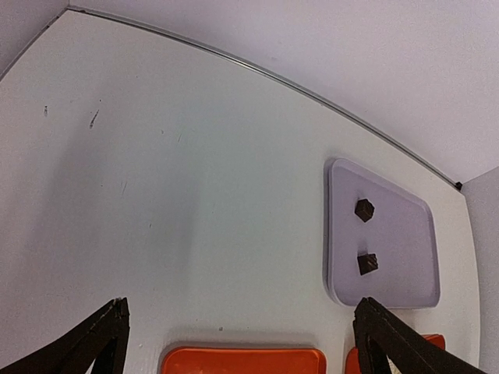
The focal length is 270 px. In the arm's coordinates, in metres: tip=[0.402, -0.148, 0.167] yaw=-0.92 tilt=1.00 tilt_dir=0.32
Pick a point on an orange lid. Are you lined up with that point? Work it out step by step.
Orange lid: at (182, 360)
Spot straight below the gripper: (164, 309)
Gap right in the picture ≈ 0.019 m
Gap up in the picture ≈ -0.050 m
Picture right, in the arm's axes = (cos(yaw), sin(yaw)) = (cos(-0.92), sin(-0.92)) = (0.606, -0.796)
Picture up, in the arm's axes = (-sin(yaw), cos(yaw)) = (0.796, 0.606)
Move = gap right × picture right + gap up × picture up = 0.019 × (0.606, -0.796) + (-0.050) × (0.796, 0.606) = (-0.028, -0.045) m
New position = tip + move = (0.402, -0.148) + (-0.028, -0.045) = (0.374, -0.193) m
Distance to move = √((-0.028)² + (-0.045)²) = 0.053 m
Lined up (within 0.02 m)? 0.053 ≥ 0.02, so no
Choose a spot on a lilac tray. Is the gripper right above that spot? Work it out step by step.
Lilac tray: at (399, 233)
Spot straight below the gripper: (164, 309)
Gap right in the picture ≈ 0.377 m
Gap up in the picture ≈ 0.111 m
Picture right, in the arm's axes = (cos(yaw), sin(yaw)) = (cos(-0.92), sin(-0.92)) = (0.606, -0.796)
Picture up, in the arm's axes = (-sin(yaw), cos(yaw)) = (0.796, 0.606)
Move = gap right × picture right + gap up × picture up = 0.377 × (0.606, -0.796) + 0.111 × (0.796, 0.606) = (0.317, -0.233) m
New position = tip + move = (0.402, -0.148) + (0.317, -0.233) = (0.719, -0.381) m
Distance to move = √(0.317² + (-0.233)²) = 0.393 m
Lined up (within 0.02 m)? 0.393 ≥ 0.02, so no
